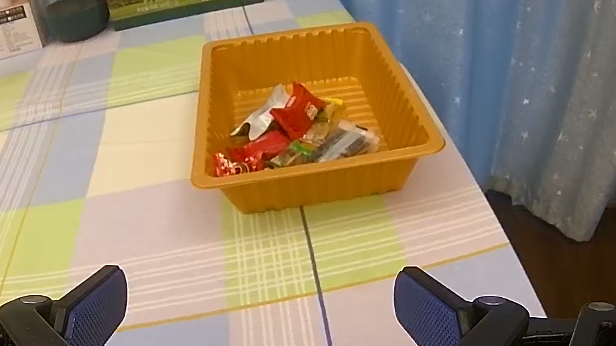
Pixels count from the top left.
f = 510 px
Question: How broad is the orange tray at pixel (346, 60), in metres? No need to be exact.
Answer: About 0.22 m.

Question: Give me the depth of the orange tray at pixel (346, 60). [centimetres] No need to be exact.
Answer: About 62 cm.

